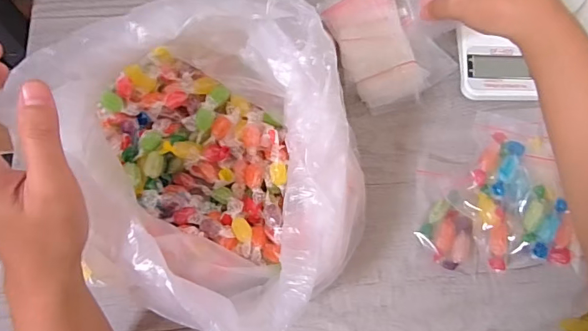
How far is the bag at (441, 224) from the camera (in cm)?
36.7
